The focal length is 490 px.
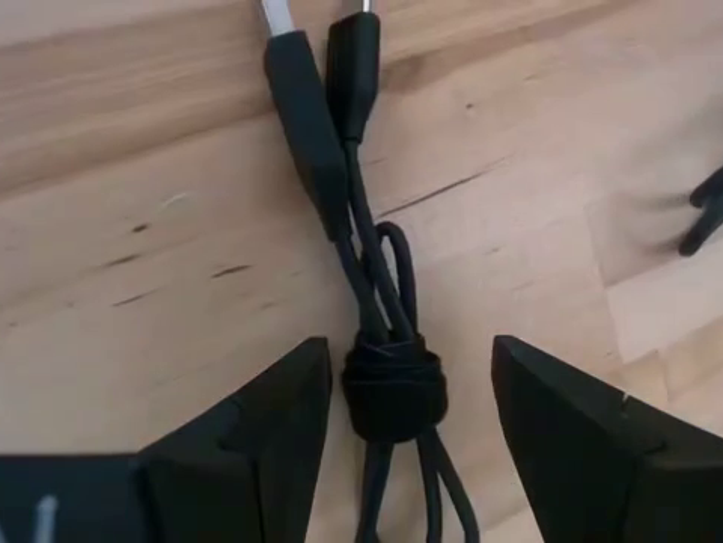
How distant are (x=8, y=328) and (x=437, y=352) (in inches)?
3.40

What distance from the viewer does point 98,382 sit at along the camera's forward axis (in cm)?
9.4

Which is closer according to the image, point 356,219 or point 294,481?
point 294,481

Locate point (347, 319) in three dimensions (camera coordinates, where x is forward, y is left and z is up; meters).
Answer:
(0.107, 0.003, -0.010)

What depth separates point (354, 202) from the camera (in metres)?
0.096

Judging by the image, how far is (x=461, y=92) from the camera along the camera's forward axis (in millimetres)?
109

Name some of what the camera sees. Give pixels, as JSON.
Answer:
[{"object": "bundled black USB cable", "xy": [374, 326]}]

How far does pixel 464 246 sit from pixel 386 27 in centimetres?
5.0

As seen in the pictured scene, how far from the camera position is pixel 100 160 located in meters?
0.090

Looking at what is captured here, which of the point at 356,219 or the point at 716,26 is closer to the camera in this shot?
the point at 356,219

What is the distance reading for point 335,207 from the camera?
3.71 inches

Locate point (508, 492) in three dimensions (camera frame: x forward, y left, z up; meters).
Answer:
(0.124, -0.038, -0.057)

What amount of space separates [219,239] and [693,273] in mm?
127

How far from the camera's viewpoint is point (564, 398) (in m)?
0.074

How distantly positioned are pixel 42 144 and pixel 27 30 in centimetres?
1.9

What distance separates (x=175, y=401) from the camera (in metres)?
0.098

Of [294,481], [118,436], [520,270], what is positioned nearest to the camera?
[294,481]

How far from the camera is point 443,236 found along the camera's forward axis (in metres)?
0.111
